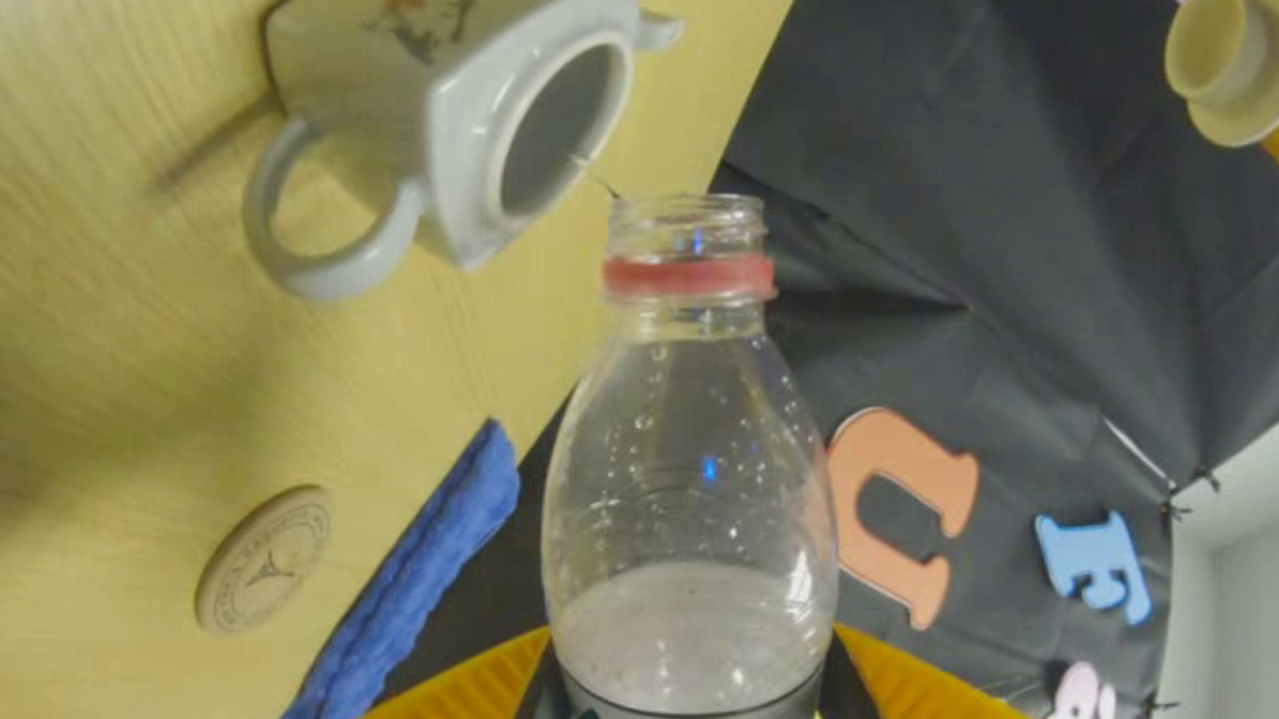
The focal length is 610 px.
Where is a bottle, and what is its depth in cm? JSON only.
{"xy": [687, 525], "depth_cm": 10.2}
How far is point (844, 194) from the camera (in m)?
1.03
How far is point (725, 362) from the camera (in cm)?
10.8
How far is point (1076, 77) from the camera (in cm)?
83.0
